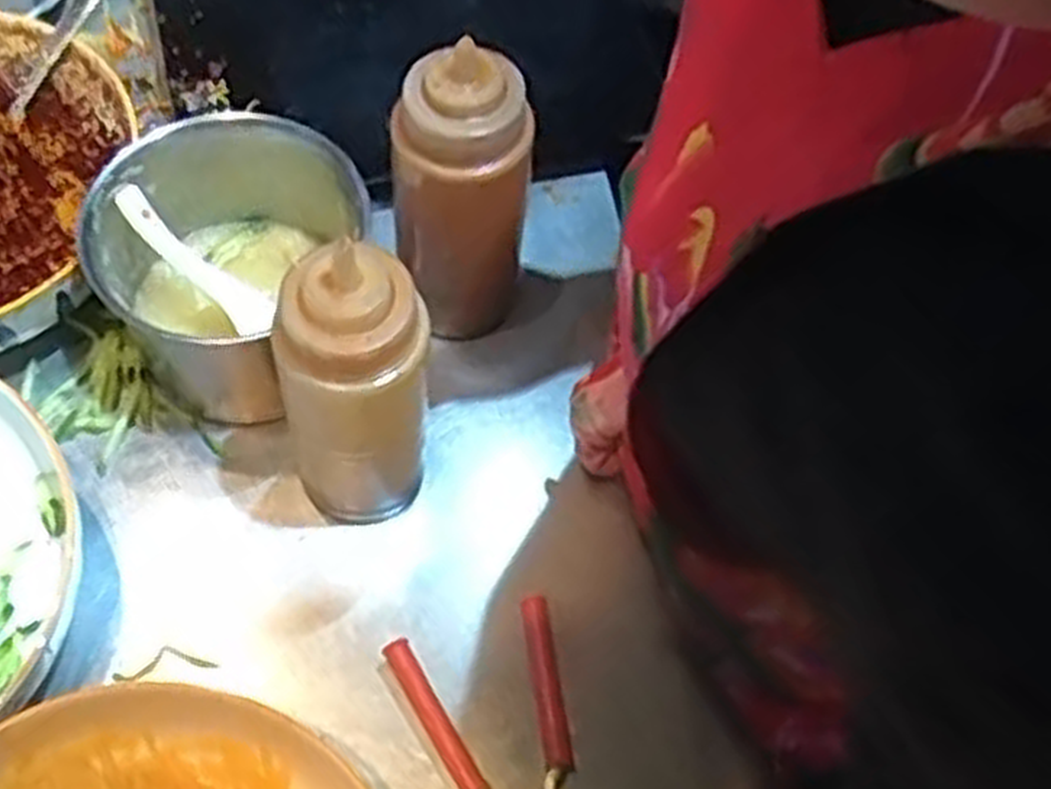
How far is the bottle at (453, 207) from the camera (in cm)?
54.8
